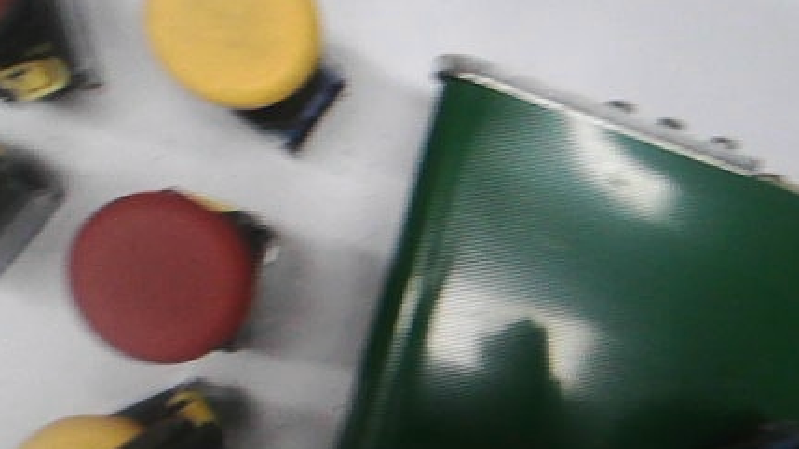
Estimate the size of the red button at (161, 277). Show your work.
True span ≈ 3.9 cm
Endpoints: (77, 237), (246, 318)
Apparent span = sqrt((246 - 77)^2 + (318 - 237)^2) = 187 px
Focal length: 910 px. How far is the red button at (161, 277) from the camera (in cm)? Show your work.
Distance from the camera = focal length * true span / apparent span = 910 * 3.9 / 187 = 19.0 cm
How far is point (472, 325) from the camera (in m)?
0.216
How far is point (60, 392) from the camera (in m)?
0.266
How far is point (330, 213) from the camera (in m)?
0.279
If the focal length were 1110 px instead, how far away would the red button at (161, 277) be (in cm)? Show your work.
Distance from the camera = focal length * true span / apparent span = 1110 * 3.9 / 187 = 23.1 cm
